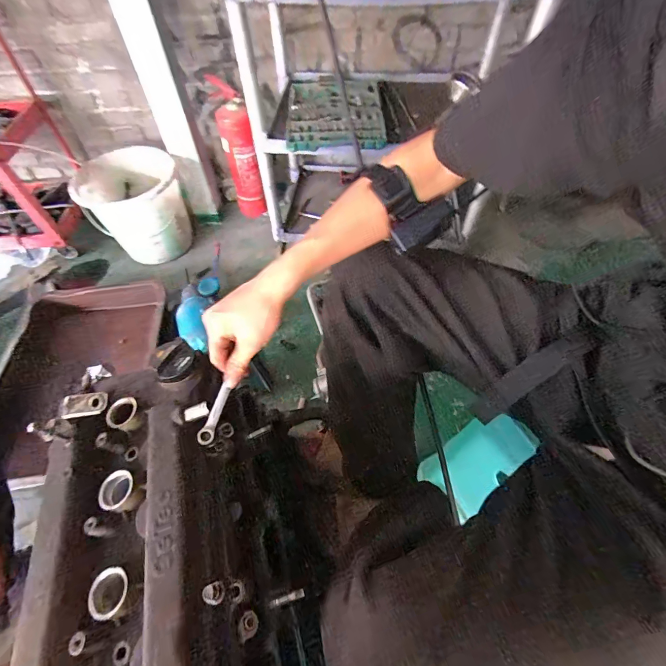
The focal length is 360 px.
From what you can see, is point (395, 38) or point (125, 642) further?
point (395, 38)

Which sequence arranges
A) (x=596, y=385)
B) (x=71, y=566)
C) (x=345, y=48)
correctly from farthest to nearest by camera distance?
(x=345, y=48), (x=596, y=385), (x=71, y=566)

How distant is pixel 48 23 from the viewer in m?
1.146

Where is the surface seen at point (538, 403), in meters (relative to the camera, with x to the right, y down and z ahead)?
(0.234, 0.081, 0.414)

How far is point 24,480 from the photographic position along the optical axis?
0.844m

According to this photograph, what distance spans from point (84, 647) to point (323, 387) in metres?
0.730

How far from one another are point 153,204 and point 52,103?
0.551 m

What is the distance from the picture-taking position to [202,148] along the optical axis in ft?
4.827

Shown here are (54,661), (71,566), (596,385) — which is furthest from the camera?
(596,385)

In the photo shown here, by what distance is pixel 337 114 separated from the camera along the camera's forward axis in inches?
42.46

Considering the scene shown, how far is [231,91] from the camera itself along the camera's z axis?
1.273m

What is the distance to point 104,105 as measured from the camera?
54.72 inches

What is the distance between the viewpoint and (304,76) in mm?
1268

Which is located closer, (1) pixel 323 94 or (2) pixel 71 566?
(2) pixel 71 566

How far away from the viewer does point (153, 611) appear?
11.54 inches

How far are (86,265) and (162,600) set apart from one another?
1.509 meters

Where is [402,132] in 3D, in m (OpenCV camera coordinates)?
(0.204, -0.591, 1.070)

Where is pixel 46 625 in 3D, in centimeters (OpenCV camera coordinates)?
(-23.2, 23.6, 29.4)

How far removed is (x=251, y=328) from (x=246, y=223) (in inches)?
50.08

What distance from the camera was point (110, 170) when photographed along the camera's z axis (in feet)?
4.344

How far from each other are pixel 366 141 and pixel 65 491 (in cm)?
100.2

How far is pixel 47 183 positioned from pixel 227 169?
0.732 m

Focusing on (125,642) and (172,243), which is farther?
(172,243)
